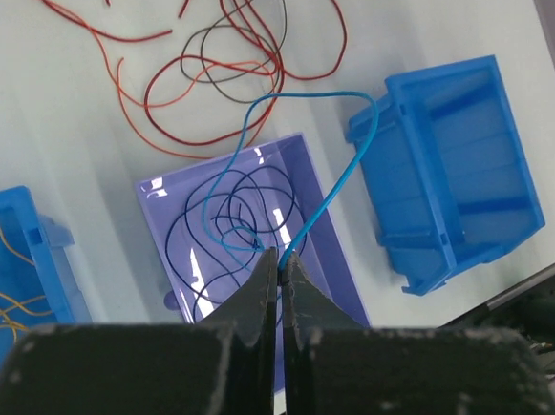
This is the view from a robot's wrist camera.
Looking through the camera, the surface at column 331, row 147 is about 46.4cm away.
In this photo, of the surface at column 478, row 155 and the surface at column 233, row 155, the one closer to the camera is the surface at column 233, row 155.
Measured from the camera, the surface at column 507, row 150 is 42.7cm away.
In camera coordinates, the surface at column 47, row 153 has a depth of 36.2cm.
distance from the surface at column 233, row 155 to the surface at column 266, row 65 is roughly 15.6cm
